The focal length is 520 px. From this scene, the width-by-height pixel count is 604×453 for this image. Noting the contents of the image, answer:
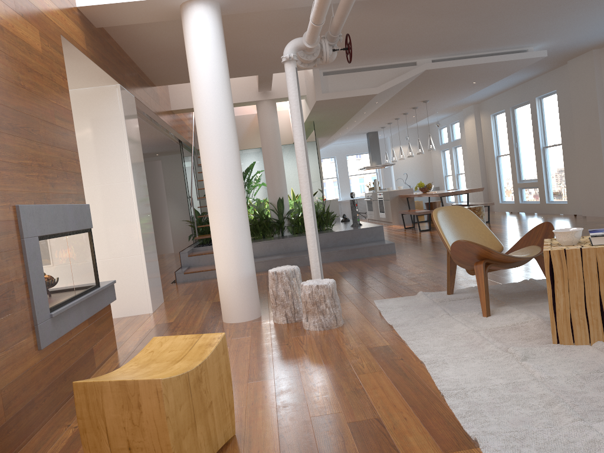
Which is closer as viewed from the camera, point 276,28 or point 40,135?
point 40,135

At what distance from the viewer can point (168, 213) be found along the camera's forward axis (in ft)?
41.9

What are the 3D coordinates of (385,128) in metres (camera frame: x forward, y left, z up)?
(14.25, -2.27, 2.67)

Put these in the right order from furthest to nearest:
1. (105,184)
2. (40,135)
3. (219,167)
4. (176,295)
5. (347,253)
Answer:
1. (347,253)
2. (176,295)
3. (105,184)
4. (219,167)
5. (40,135)

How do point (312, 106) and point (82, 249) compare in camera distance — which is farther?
point (312, 106)

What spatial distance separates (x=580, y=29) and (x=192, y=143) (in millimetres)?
6563

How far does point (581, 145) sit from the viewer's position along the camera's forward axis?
8974 mm

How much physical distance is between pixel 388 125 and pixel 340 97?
259 inches

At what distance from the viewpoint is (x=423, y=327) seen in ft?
11.3

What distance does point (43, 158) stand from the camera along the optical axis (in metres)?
3.01

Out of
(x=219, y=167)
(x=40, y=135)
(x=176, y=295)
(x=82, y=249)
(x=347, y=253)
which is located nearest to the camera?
(x=40, y=135)

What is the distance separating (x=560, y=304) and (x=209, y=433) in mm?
1901

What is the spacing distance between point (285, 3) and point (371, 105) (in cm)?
467

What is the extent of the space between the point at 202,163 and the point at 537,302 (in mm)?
2779

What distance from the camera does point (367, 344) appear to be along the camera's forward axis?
3255 millimetres

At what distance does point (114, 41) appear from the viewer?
5.11m

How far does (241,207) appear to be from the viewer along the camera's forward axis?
431 centimetres

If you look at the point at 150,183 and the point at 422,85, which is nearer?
the point at 422,85

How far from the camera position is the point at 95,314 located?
355 centimetres

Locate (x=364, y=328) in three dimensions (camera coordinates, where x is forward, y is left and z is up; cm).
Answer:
(362, -43, -71)

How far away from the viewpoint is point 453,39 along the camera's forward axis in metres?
6.67

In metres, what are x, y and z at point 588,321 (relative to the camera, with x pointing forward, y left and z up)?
(2.70, -1.48, -0.49)

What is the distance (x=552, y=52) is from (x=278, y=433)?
8121 mm
